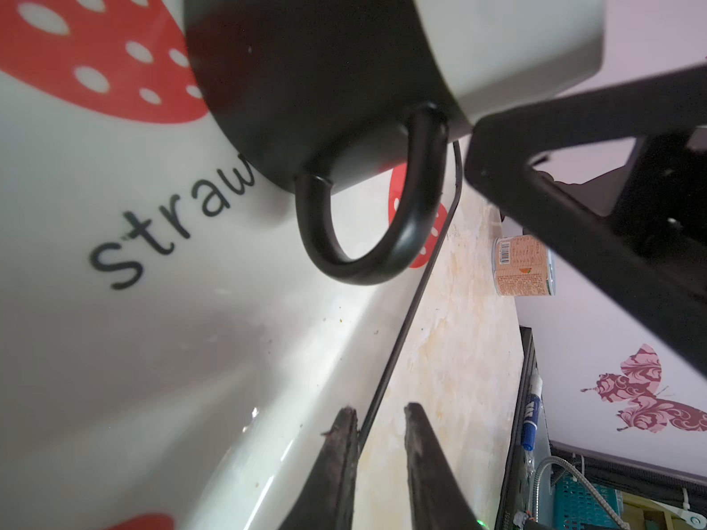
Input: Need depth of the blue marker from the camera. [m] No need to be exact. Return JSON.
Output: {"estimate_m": 0.45}
